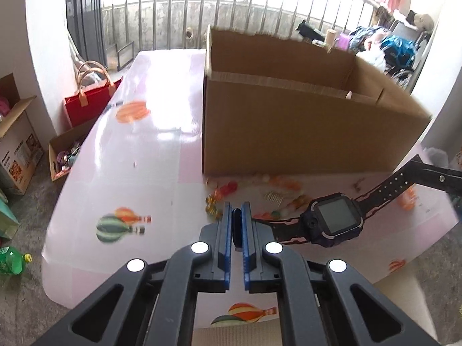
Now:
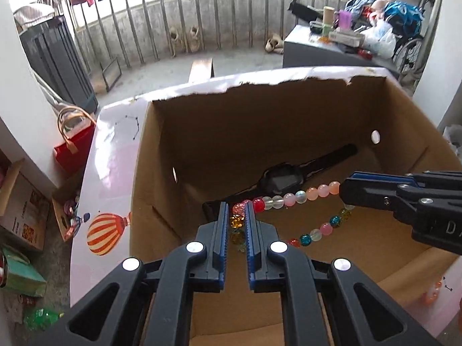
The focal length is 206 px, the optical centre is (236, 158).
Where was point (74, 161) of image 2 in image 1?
[80, 114]
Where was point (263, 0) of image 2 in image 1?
[276, 19]
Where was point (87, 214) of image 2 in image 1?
[120, 102]
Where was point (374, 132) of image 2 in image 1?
[349, 94]
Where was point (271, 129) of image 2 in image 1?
[276, 68]
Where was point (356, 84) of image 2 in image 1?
[335, 53]
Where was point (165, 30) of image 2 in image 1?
[182, 29]
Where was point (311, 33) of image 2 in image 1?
hidden
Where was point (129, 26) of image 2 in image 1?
[151, 17]
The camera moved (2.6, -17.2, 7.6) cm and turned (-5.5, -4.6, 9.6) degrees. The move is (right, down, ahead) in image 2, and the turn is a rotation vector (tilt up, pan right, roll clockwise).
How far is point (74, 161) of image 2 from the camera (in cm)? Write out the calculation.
Match in image 1: (80, 114)
Lens distortion: too large to triangulate
Estimated depth ≈ 70.3 cm
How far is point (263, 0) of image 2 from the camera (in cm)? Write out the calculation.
Match in image 1: (276, 19)
Lens distortion: too large to triangulate
Estimated depth ≈ 138.3 cm
